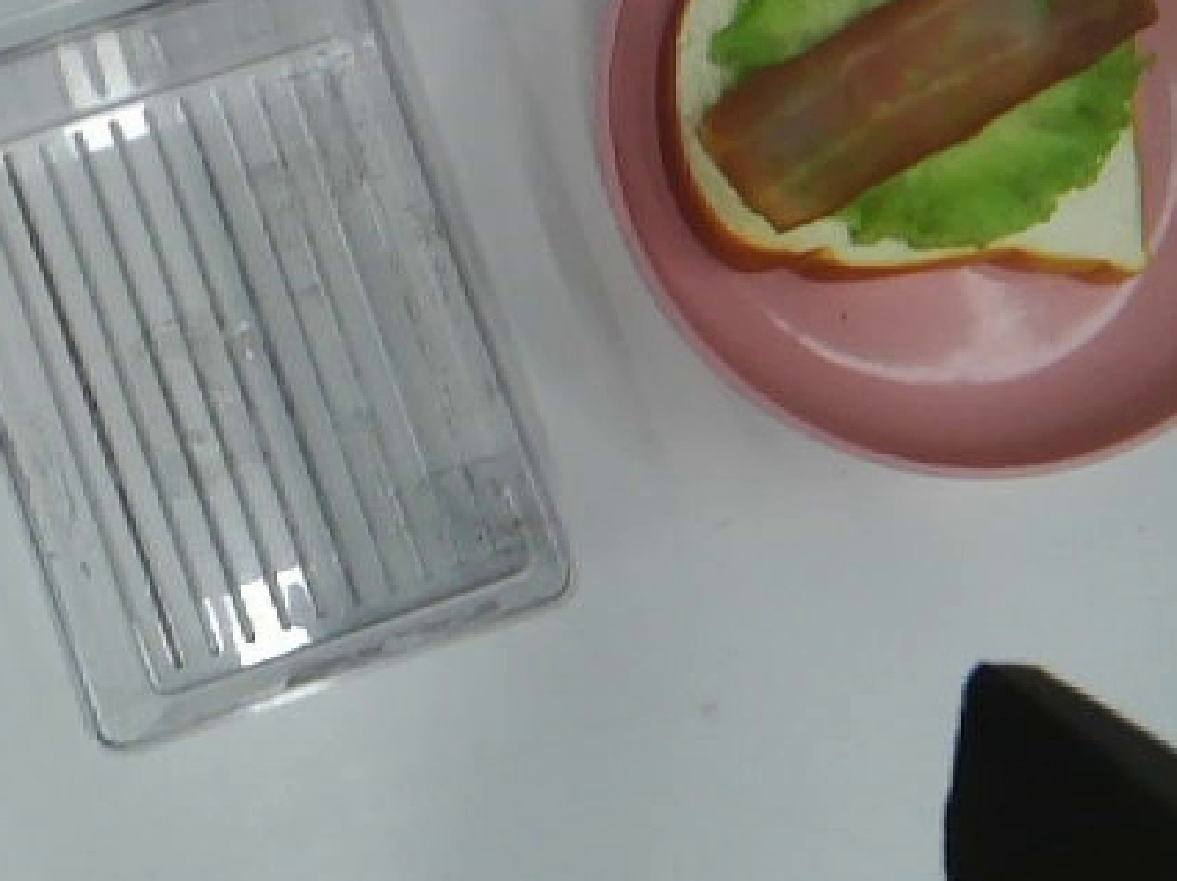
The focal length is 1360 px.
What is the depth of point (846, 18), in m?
0.39
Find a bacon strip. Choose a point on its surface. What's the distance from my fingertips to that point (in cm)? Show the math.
Where the fingertips would meet: at (445, 772), depth ≈ 12.1 cm
Bacon strip: at (823, 126), depth ≈ 37.8 cm
Ahead = object depth − fingertip depth = 37.8 − 12.1 = 25.7 cm
Right of the fingertips ≈ 10.4 cm
Down from the fingertips ≈ -11.1 cm
Distance = √(ahead² + right² + down²) = √(25.7² + 10.4² + (-11.1)²) = 29.9 cm
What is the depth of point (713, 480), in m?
0.41
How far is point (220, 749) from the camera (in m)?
0.40
